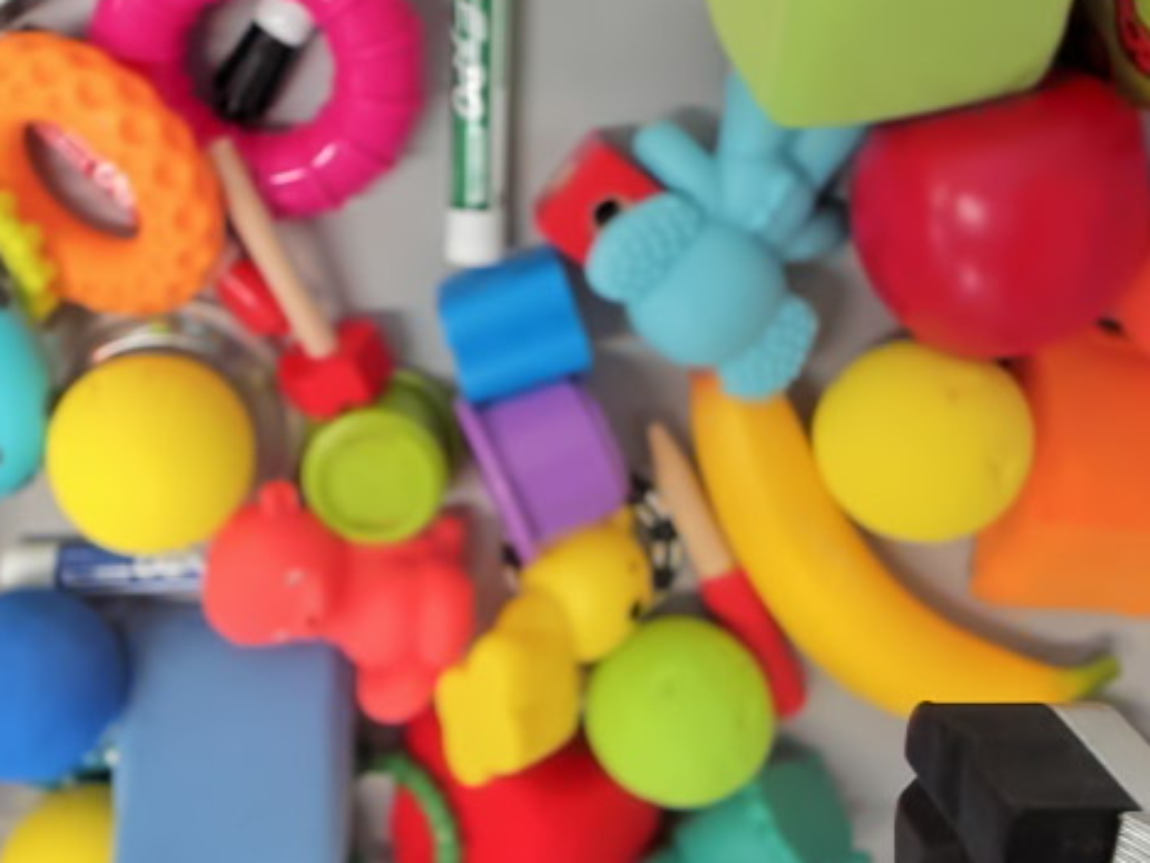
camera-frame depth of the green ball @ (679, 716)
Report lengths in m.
It's 0.392 meters away.
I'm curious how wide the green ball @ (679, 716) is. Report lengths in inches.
Maybe 2.4 inches.
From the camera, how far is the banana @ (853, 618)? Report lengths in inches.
It's 15.7 inches away.
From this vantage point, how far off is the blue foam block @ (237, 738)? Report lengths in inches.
Looks like 16.2 inches.
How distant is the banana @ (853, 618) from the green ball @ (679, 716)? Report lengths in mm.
They're about 65 millimeters apart.
